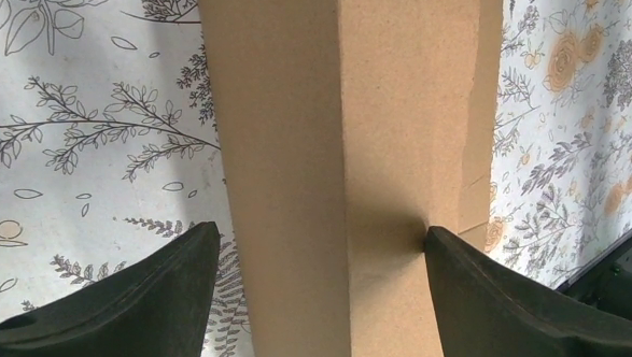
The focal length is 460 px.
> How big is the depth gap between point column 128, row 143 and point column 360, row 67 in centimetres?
approximately 6.4cm
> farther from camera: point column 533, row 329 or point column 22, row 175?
point column 22, row 175
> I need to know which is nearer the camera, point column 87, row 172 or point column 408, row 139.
point column 408, row 139
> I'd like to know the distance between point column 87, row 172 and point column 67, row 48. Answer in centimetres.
approximately 4.5cm
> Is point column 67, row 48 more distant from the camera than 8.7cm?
yes
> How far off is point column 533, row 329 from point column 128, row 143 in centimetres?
approximately 15.5cm
